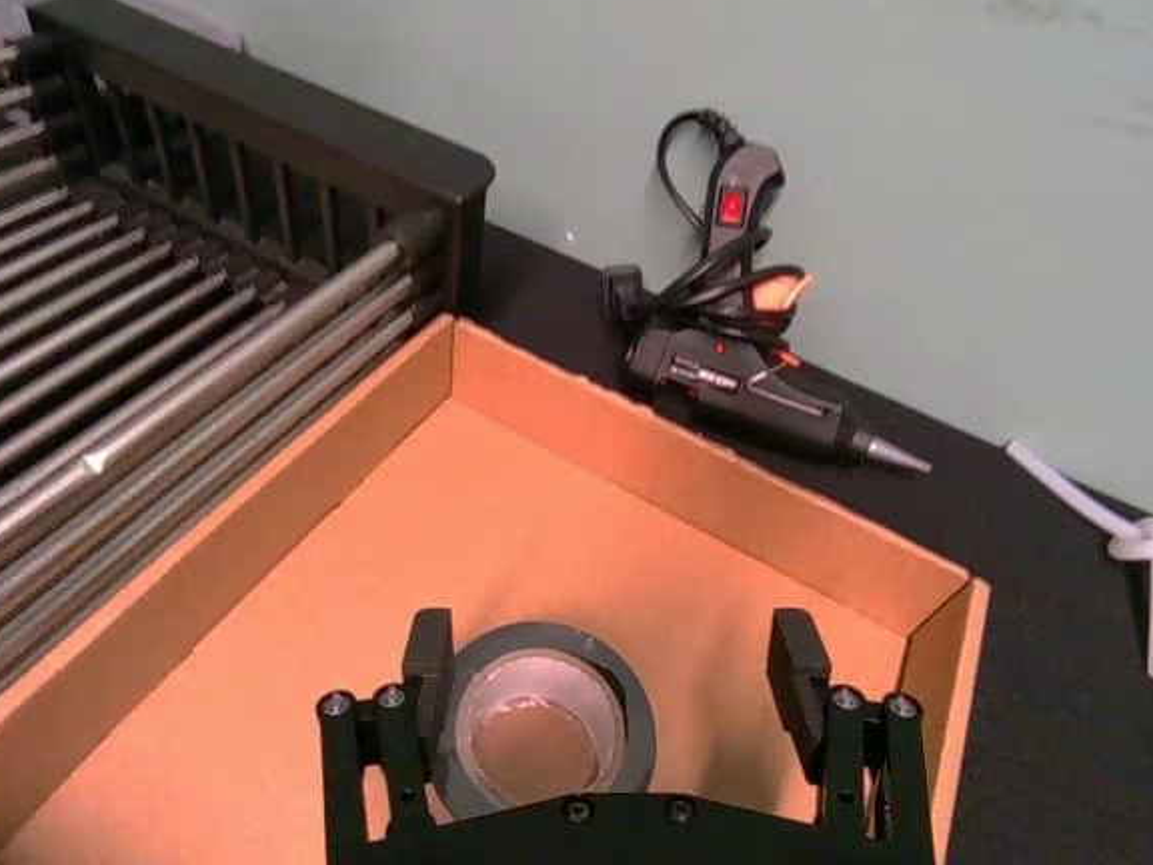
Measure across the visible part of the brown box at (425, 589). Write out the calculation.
Physical size ≈ 24.2 cm
Edge pixels: (115, 594), (979, 581)
Size in pixels = √((979 - 115)² + (594 - 581)²) = 864 px
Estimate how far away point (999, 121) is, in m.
0.265
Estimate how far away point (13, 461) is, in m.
0.254
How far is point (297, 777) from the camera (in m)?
0.208
